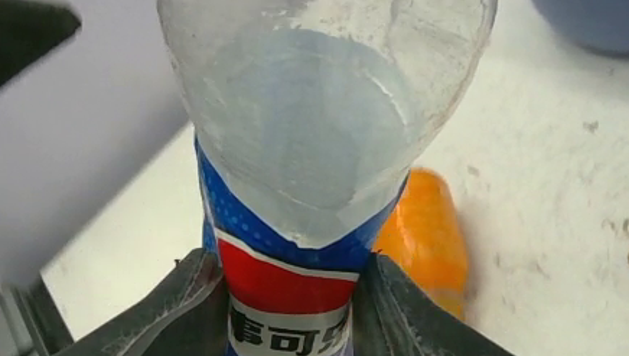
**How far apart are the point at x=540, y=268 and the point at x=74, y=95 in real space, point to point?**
554mm

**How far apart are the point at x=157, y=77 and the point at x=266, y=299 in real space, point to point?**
701mm

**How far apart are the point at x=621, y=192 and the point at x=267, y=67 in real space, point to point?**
397mm

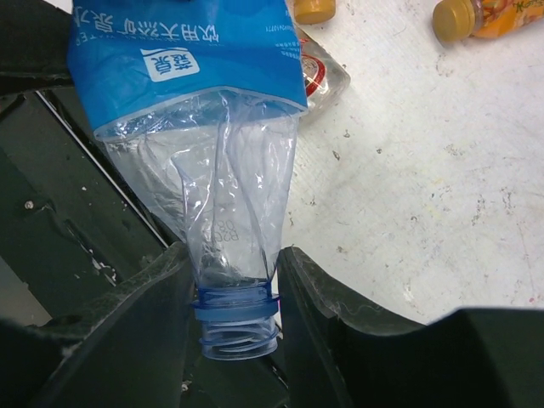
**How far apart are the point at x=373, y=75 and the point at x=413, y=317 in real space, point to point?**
251mm

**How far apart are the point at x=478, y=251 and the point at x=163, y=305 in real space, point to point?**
387mm

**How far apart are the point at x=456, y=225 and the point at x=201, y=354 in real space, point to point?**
291mm

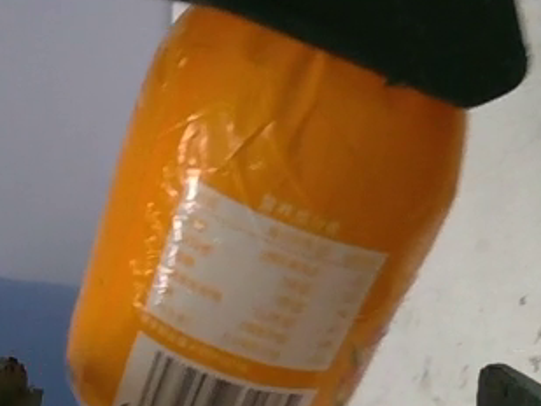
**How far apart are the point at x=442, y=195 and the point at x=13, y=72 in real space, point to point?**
704mm

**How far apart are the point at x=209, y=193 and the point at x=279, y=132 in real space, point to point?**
15mm

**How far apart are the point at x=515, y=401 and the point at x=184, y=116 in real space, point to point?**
71mm

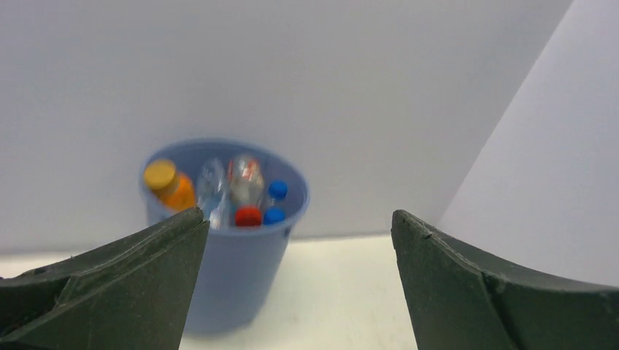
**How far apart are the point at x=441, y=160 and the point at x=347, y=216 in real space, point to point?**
292mm

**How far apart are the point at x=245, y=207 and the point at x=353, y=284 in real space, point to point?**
380mm

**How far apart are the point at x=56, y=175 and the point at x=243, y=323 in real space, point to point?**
399mm

